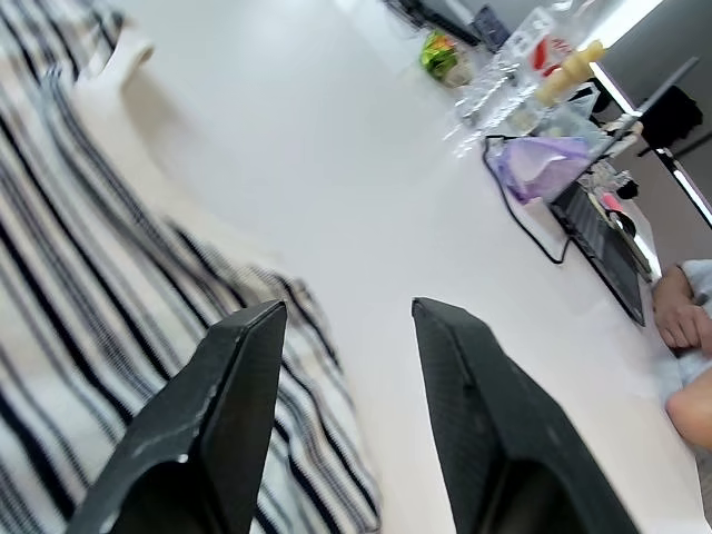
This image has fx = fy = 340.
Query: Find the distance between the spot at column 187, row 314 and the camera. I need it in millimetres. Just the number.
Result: 147
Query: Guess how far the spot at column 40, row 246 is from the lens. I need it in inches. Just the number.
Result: 5
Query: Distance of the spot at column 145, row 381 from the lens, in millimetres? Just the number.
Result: 129
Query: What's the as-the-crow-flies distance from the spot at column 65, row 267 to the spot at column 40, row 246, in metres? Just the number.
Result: 0.01
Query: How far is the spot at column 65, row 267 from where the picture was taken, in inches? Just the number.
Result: 5
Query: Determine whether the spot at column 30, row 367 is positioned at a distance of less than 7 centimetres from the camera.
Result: nope
